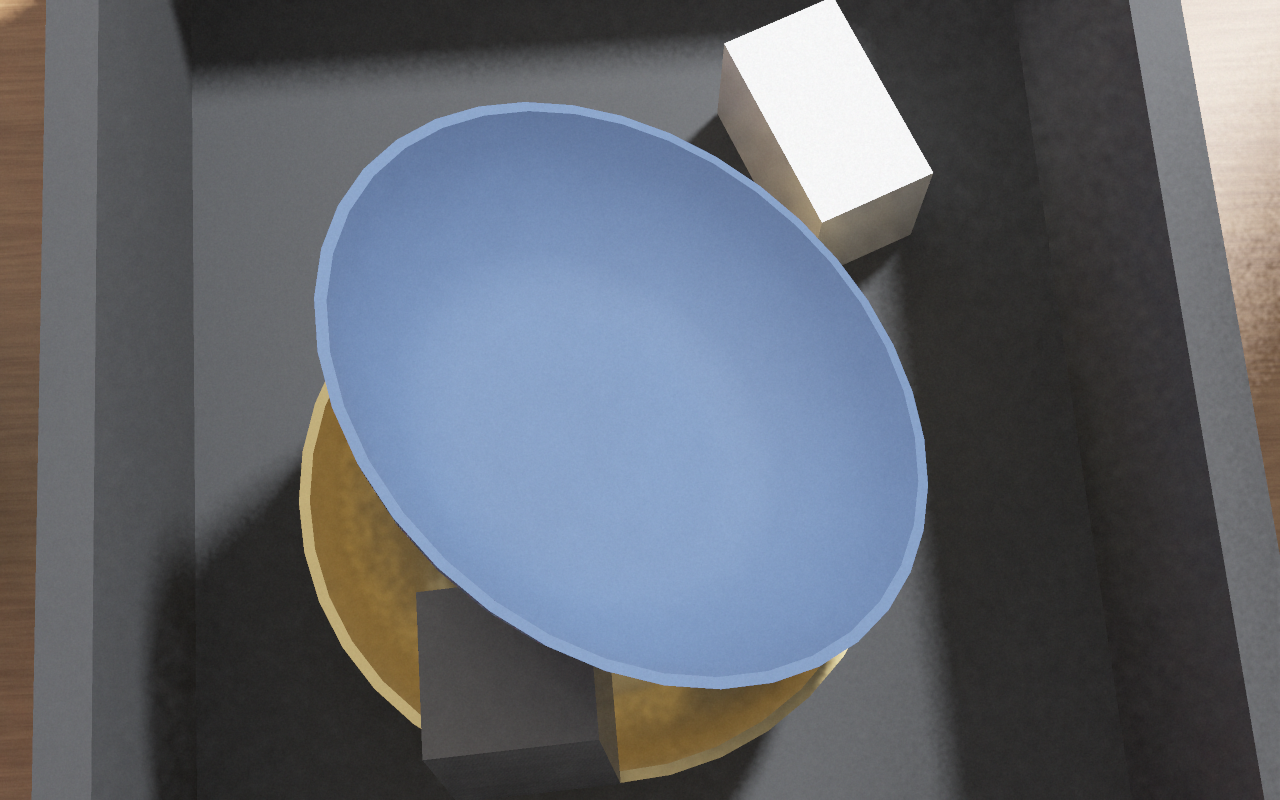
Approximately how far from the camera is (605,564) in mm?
484

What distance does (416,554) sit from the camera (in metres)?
0.574

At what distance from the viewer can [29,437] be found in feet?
1.973

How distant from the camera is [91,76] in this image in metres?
0.506

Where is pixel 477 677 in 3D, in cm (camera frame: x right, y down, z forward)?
(-4.0, 6.8, 47.6)

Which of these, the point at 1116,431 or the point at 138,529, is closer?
the point at 138,529

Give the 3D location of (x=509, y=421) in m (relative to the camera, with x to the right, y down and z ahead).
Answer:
(-0.033, 0.005, 0.494)

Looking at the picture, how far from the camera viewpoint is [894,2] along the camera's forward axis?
646 mm

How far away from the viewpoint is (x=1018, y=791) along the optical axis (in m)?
0.568

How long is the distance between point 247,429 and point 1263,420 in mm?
316

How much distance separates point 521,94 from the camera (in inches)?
24.98

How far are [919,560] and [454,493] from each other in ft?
0.575

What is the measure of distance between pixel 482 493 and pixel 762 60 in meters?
0.182

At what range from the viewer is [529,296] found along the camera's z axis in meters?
0.519

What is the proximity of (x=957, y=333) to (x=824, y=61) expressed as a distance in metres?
0.096

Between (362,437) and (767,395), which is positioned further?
(767,395)
